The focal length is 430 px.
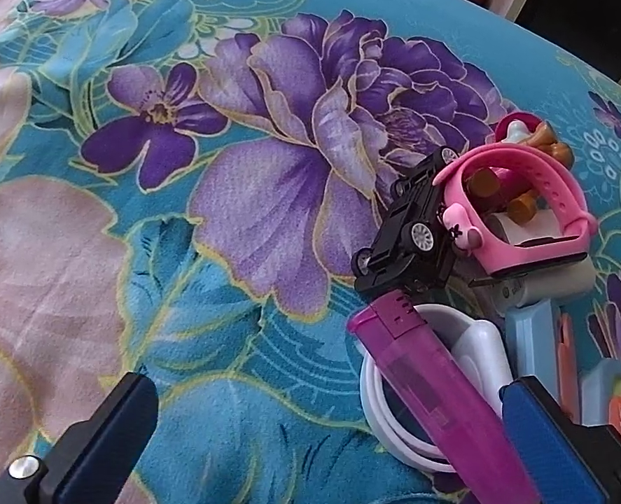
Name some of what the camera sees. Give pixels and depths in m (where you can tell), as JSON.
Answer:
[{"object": "pink watch", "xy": [516, 208], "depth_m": 0.157}, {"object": "black toy car", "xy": [407, 229], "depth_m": 0.140}, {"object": "floral cloth", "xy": [40, 250], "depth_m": 0.142}, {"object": "white ring", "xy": [383, 411]}]

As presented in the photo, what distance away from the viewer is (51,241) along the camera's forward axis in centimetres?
14.5

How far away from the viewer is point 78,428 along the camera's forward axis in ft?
0.270

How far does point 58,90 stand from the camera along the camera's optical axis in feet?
0.562

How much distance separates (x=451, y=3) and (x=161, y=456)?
14.29 inches

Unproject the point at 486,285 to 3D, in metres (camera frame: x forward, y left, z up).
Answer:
(0.169, -0.073, -0.014)

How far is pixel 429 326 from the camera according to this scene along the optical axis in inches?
4.99

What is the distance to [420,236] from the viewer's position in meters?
0.140

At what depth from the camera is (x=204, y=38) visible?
0.218 m

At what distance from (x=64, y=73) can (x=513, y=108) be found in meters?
0.258

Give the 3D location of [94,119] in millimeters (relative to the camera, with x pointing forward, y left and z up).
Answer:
(175, 101, 61)

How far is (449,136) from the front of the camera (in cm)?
21.5

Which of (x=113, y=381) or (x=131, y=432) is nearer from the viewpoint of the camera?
(x=131, y=432)

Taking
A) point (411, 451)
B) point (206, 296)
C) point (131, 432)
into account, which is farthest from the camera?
point (206, 296)

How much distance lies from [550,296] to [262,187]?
126 millimetres

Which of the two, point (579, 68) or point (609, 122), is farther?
point (579, 68)

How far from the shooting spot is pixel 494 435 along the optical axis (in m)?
0.108

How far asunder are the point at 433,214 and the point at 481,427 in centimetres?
7.4
